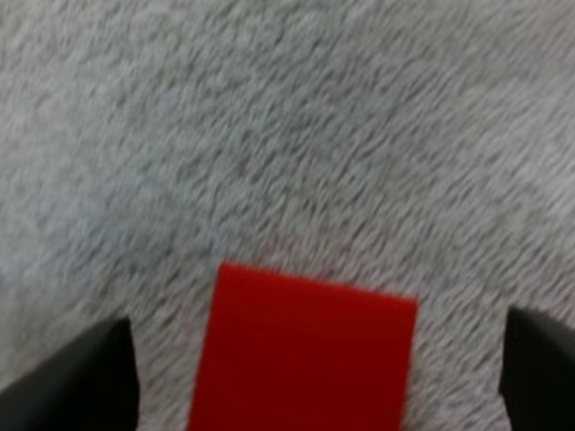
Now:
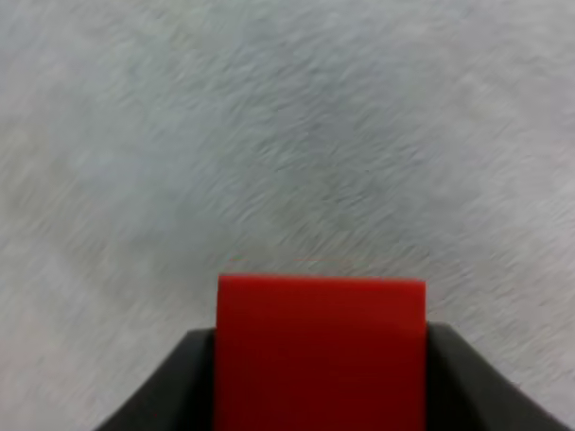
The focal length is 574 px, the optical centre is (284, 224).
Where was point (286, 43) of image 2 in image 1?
out of view
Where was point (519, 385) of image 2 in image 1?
out of view
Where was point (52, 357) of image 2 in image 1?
out of view
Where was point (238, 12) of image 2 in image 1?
out of view
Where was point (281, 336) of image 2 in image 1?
moved
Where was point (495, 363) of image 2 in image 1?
out of view
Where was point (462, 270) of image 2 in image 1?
out of view
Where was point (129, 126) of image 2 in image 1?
out of view
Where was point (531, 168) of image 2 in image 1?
out of view
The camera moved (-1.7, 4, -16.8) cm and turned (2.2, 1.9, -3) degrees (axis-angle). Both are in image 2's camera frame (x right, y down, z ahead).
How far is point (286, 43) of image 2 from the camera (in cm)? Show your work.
Match in image 1: out of view, so can't triangulate
Depth ≈ 31.6 cm
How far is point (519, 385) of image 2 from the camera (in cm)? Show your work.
Match in image 1: out of view, so can't triangulate
Depth ≈ 28.8 cm
